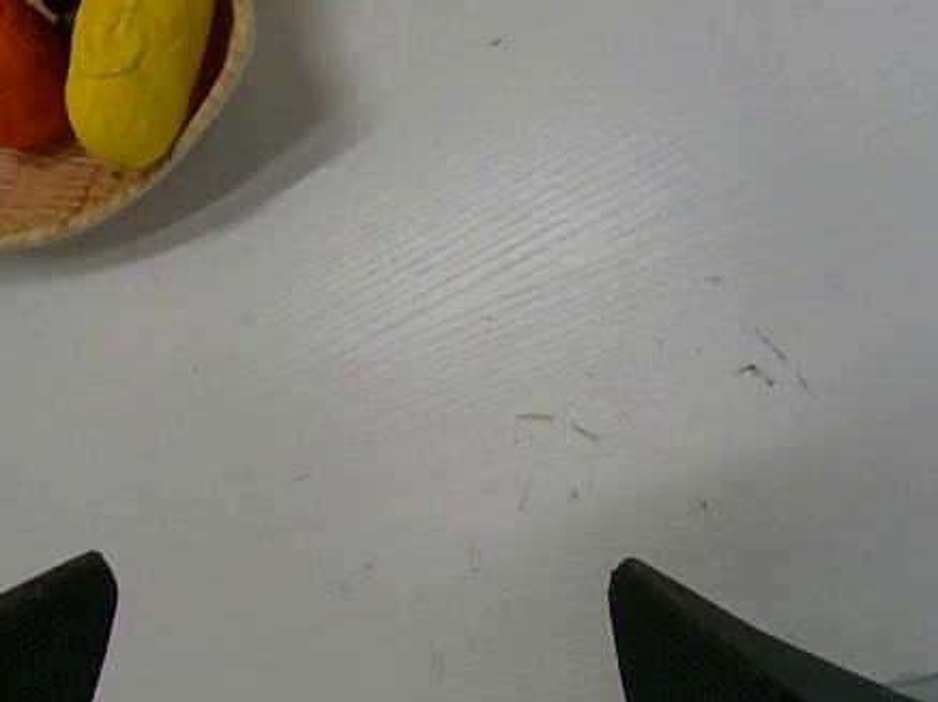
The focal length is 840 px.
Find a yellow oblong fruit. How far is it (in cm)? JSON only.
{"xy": [144, 18], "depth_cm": 31.9}
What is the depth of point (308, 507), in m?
0.388
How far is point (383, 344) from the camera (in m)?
0.372
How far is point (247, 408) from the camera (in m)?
0.398
